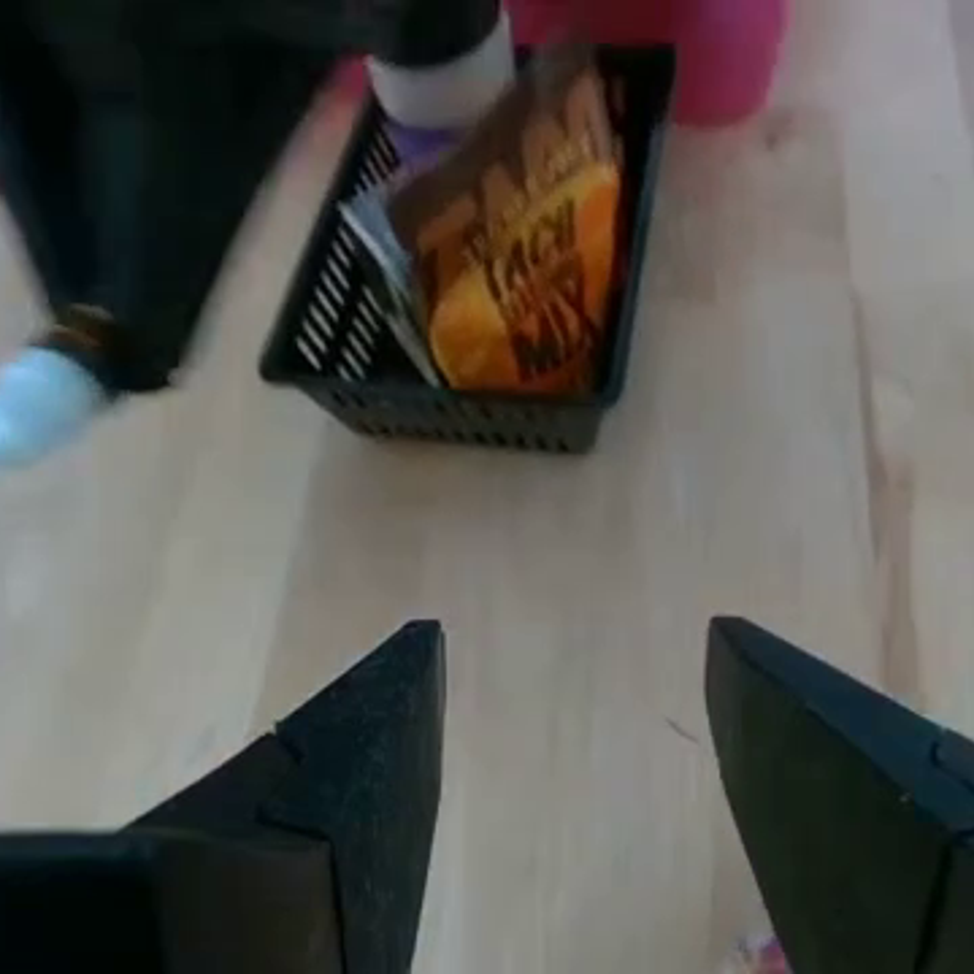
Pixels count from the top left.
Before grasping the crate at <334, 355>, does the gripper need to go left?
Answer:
yep
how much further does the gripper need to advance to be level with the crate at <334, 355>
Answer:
19.9 centimetres
